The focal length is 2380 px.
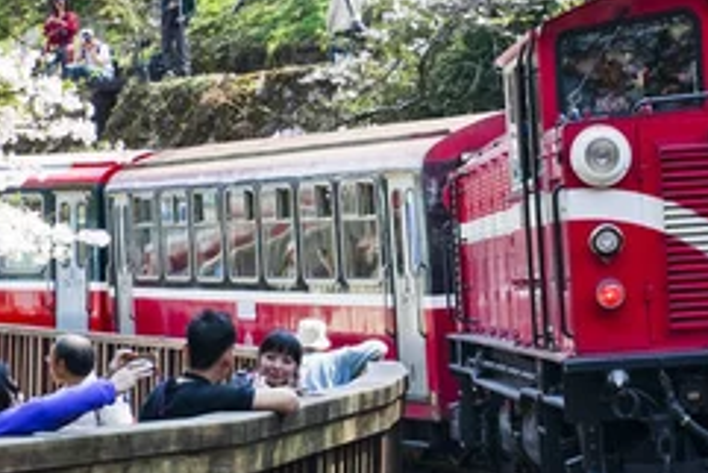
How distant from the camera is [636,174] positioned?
1251 cm

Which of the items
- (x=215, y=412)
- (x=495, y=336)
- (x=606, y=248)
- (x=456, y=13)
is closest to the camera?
(x=215, y=412)

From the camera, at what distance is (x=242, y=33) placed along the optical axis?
126 ft

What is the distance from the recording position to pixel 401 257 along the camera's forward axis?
19.5 meters

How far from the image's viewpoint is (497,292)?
15.9 meters

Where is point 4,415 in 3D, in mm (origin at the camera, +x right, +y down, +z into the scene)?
(-1162, 595, 7991)

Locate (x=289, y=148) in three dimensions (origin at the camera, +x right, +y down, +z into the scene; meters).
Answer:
(-0.59, -0.81, 21.94)

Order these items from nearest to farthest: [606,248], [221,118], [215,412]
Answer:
[215,412] < [606,248] < [221,118]

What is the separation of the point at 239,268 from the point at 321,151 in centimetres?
199

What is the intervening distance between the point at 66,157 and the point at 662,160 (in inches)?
621

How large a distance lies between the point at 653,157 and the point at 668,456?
158 centimetres

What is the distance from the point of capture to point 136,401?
18.0 meters

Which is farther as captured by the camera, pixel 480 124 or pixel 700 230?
pixel 480 124

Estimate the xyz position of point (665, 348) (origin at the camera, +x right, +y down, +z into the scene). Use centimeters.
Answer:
(166, 59, 1261)

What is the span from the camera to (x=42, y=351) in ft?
73.2

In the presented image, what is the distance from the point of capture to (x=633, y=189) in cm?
1252

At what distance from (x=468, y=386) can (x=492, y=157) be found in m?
2.60

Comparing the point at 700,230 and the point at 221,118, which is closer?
the point at 700,230

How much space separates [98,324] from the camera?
2613 cm

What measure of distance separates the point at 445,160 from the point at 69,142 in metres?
19.9

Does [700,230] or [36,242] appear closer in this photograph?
[700,230]

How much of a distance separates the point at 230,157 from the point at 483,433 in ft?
20.6

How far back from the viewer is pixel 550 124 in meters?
13.0
